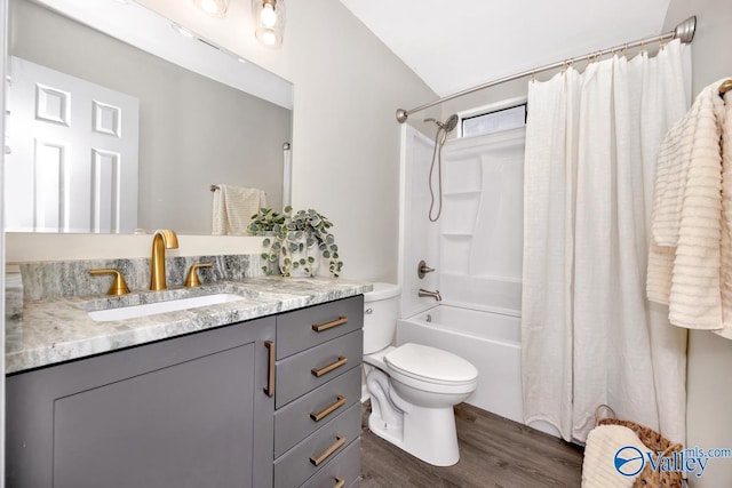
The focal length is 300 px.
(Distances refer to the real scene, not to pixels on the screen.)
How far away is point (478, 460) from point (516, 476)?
17cm

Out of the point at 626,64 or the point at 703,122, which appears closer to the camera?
the point at 703,122

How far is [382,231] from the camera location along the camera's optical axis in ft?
7.11

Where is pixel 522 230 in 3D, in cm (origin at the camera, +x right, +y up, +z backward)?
(126, 11, -246)

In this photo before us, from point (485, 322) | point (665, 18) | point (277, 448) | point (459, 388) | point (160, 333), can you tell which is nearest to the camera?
point (160, 333)

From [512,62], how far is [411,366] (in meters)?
2.31

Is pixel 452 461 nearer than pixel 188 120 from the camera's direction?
No

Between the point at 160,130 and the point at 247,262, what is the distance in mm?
577

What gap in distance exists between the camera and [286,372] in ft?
2.85

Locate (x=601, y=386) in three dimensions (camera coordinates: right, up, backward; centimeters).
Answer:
(126, -77, -163)

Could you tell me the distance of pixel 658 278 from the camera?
129 cm

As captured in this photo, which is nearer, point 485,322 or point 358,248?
point 358,248

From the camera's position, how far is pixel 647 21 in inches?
71.4

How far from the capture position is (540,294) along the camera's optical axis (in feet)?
5.97

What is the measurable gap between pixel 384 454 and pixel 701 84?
2301 mm

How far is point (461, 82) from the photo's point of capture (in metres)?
2.61

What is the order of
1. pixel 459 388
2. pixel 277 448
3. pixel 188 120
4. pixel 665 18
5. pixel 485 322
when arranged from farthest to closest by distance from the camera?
pixel 485 322 > pixel 665 18 > pixel 459 388 > pixel 188 120 > pixel 277 448

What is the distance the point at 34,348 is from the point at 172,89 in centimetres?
98

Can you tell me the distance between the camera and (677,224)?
1.11 meters

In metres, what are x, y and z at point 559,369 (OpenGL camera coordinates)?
(1.12, -0.72, -1.75)

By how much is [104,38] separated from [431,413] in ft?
6.51

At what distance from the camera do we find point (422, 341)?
7.10 feet

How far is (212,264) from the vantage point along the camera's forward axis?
1174mm
